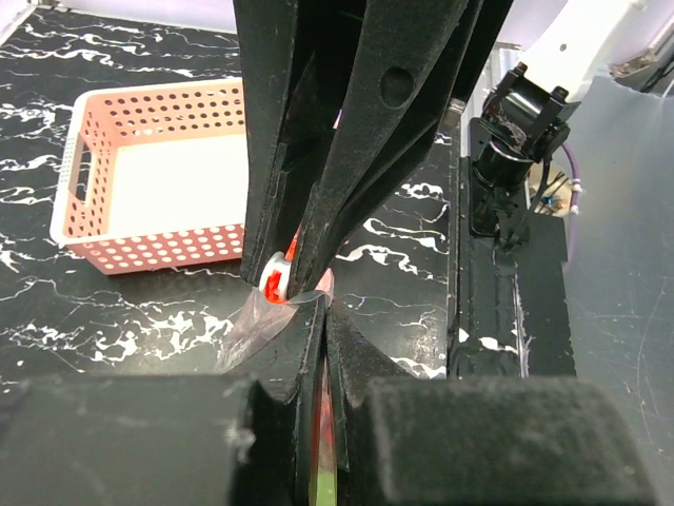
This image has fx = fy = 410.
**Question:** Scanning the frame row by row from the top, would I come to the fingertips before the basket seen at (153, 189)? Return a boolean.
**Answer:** false

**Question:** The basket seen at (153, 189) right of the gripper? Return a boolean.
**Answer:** false

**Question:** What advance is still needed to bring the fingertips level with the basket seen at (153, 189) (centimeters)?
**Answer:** roughly 30.2 centimeters

